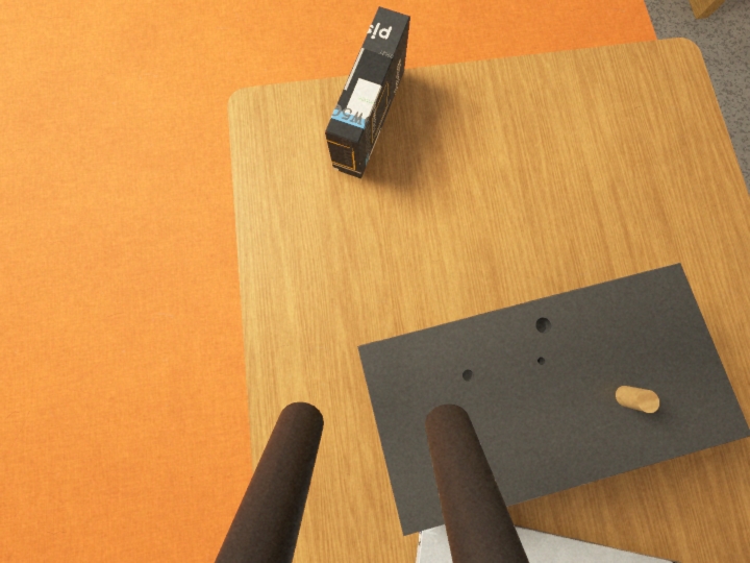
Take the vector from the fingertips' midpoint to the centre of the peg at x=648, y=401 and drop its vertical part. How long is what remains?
13.7 cm
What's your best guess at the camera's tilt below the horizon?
80 degrees
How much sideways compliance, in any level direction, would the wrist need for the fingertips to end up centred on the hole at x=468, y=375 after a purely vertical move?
5.2 cm
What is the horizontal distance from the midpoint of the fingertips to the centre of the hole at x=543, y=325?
10.1 cm
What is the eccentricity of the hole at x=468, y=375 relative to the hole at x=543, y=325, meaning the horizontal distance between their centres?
5.2 cm
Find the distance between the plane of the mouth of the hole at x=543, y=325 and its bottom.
0.6 cm
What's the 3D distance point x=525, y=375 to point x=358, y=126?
18.0 cm
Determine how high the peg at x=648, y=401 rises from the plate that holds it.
1.5 cm
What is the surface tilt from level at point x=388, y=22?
0 degrees
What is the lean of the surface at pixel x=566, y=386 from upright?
90 degrees
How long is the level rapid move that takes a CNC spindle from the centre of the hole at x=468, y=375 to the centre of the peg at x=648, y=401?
8.6 cm
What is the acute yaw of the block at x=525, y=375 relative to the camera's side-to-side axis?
14 degrees
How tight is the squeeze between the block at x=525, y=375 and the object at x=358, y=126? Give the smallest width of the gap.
12.3 cm
